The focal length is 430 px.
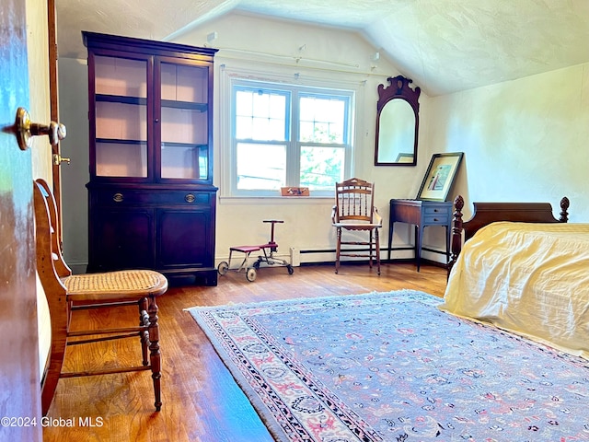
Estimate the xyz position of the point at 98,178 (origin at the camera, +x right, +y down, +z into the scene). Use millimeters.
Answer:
(-1578, -345, 3438)

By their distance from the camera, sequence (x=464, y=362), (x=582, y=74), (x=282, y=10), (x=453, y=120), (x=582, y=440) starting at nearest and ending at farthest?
(x=582, y=440) < (x=464, y=362) < (x=582, y=74) < (x=282, y=10) < (x=453, y=120)

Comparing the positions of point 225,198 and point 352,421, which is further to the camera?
point 225,198

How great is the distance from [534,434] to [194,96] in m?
3.42

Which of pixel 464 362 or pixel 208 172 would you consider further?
pixel 208 172

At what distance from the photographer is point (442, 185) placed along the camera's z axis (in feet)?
16.4

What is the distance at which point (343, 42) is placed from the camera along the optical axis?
483cm

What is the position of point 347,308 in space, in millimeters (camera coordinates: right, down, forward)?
(392, 644, 3154)

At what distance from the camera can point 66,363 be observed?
6.93 ft

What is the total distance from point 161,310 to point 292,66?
2.98m

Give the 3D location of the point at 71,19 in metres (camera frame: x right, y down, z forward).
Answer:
(-1.71, -1.54, 3.26)

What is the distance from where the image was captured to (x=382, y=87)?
16.6 ft

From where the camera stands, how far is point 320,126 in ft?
16.2

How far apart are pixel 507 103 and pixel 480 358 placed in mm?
3050

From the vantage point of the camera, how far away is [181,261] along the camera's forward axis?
3.70 meters

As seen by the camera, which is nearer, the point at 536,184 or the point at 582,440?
the point at 582,440

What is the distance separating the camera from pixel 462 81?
4672 mm

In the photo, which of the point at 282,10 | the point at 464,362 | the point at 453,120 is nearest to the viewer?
the point at 464,362

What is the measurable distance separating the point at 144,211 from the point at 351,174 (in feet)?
8.20

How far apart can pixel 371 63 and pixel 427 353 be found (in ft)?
12.2

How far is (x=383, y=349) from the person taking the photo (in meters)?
2.34

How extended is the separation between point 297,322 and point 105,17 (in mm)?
2698

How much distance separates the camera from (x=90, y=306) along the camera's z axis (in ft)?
7.40
